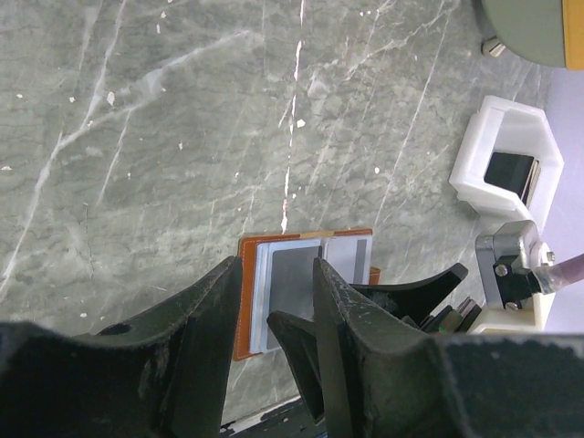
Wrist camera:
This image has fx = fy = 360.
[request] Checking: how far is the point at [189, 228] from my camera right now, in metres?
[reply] Close to 0.249 m.
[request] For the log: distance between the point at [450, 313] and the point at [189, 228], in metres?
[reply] I get 0.177 m.
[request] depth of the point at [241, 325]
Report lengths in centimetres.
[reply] Roughly 28.4 cm.
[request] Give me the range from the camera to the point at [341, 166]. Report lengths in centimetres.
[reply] Approximately 33.5 cm.
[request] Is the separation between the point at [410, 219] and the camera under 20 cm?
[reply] no
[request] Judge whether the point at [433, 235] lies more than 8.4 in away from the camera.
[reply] yes
